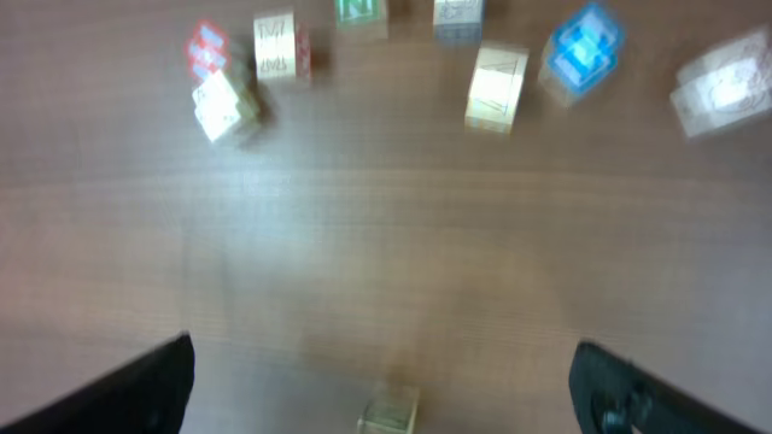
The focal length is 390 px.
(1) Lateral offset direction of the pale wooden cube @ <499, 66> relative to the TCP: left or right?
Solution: right
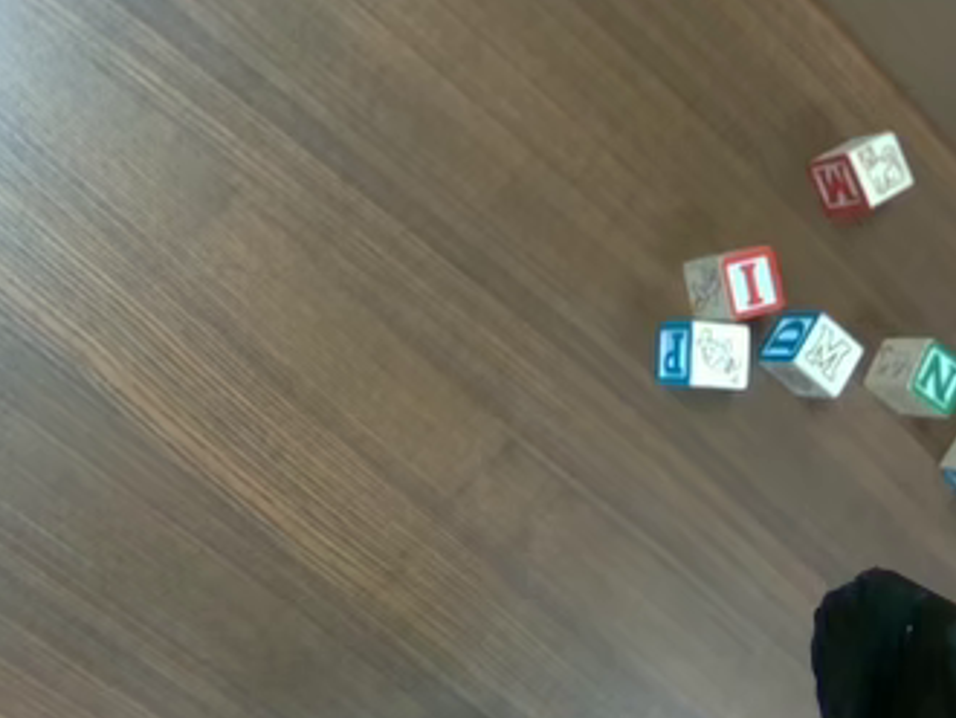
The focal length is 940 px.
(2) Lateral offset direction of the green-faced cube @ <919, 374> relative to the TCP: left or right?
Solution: right
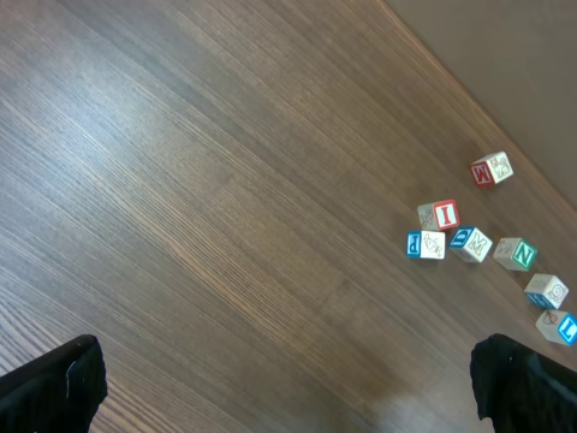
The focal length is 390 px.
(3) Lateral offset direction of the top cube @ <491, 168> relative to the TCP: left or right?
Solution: right
